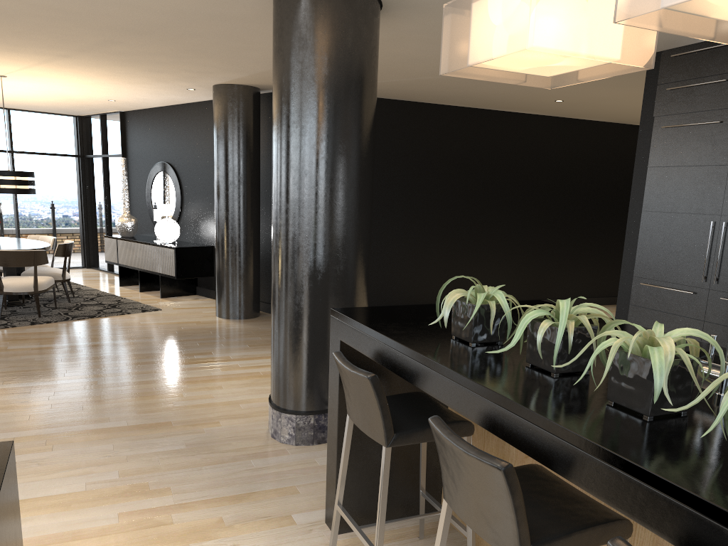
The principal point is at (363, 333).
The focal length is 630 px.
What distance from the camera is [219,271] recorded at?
7.68 meters

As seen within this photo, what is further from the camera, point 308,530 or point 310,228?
point 310,228

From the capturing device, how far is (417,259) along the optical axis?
841 centimetres

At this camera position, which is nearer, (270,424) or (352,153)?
(352,153)

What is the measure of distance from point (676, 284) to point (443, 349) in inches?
133

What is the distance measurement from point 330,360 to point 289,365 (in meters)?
1.06

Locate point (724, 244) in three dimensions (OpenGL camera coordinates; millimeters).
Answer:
(2530, 625, -4409)

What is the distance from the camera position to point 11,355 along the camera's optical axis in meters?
5.79

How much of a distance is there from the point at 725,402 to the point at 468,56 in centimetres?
154

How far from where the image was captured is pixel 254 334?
6985mm

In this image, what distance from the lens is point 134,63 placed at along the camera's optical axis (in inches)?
243

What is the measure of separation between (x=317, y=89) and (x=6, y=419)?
299 centimetres

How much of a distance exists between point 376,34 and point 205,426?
274cm

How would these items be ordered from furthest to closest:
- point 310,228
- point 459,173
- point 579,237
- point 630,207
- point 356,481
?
point 579,237
point 459,173
point 630,207
point 310,228
point 356,481

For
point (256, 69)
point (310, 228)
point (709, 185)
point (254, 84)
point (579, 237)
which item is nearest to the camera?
point (310, 228)

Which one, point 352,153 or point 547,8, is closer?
point 547,8

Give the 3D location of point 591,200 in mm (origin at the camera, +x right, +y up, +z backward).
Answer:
(3390, 1975, -9367)

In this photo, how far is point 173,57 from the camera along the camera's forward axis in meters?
5.82

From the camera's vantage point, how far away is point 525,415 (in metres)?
1.59

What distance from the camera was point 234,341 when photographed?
6.63 m

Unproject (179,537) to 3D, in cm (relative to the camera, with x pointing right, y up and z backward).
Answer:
(-85, -94, -289)

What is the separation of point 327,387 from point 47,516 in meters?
1.69

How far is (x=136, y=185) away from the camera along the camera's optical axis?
33.7 ft
